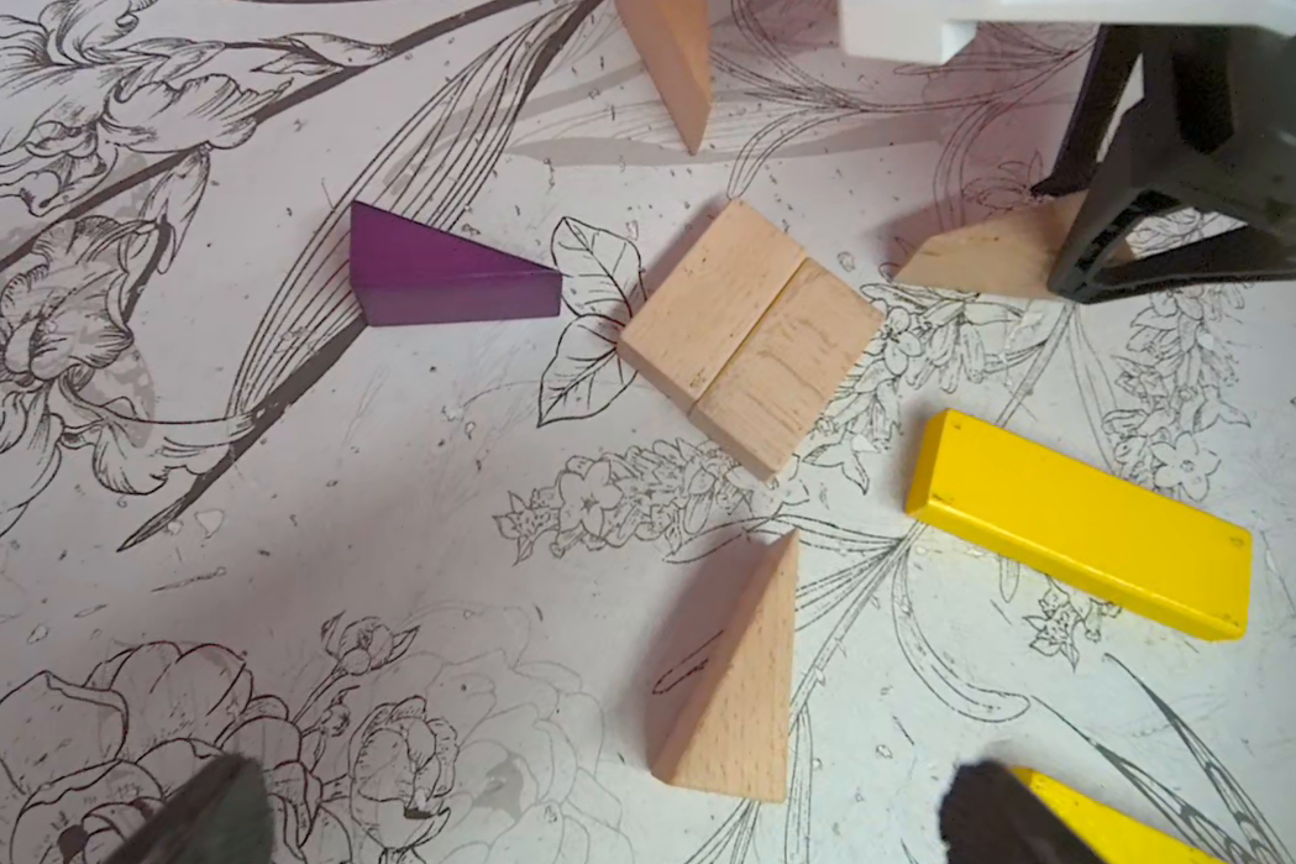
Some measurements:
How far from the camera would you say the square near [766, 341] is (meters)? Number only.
0.247
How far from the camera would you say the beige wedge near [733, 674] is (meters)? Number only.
0.199
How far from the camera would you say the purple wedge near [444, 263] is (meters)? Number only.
0.232
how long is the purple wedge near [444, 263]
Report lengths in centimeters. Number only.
5.4
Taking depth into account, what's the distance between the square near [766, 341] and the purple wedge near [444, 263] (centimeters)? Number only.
9.6
